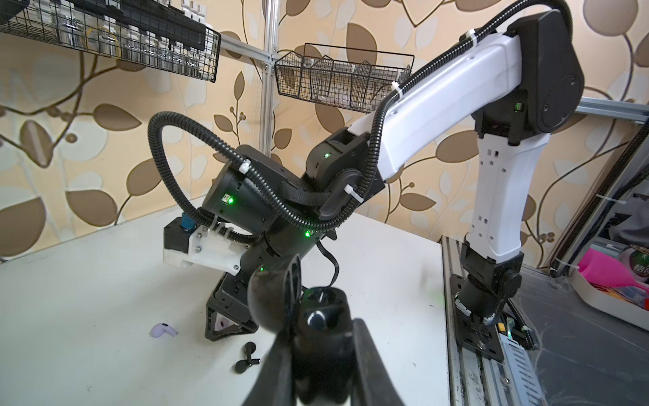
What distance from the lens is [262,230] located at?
228 millimetres

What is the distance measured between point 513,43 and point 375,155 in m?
0.179

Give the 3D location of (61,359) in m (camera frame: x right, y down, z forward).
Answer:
(-0.319, 0.177, 0.274)

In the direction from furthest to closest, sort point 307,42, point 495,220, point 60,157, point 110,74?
point 307,42 → point 110,74 → point 60,157 → point 495,220

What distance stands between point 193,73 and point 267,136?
473 mm

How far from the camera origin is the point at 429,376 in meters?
0.331

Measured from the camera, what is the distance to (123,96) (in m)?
0.485

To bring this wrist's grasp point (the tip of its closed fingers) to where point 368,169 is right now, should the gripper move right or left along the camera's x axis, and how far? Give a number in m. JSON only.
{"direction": "right", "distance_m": 0.043}

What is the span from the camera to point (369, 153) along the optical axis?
215 millimetres

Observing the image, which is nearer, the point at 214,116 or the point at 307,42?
the point at 214,116

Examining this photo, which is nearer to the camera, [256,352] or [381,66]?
[256,352]

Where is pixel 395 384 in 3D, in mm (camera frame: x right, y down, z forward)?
(100, 235, 313)

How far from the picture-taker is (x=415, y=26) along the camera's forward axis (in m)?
0.625

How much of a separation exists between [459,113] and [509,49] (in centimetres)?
7.1

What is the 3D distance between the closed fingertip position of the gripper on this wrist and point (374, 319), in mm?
352

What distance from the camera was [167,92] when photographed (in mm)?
561

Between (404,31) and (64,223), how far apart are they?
917 millimetres

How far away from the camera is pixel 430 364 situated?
34.8 centimetres

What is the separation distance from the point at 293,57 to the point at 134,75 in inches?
18.81

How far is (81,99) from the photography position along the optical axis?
16.90 inches

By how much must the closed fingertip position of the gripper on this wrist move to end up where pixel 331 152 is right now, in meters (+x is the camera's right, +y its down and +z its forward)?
(0.008, -0.099, 0.137)

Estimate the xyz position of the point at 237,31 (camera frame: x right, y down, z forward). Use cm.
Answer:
(-26.4, -48.7, 68.8)

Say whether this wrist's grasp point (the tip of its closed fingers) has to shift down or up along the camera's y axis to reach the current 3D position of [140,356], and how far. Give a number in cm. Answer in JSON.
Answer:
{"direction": "down", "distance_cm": 13.3}

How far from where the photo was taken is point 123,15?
32.9 centimetres

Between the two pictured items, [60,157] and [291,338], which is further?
[60,157]

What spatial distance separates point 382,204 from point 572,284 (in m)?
0.527

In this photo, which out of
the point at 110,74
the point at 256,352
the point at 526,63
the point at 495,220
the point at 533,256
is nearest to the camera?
the point at 526,63
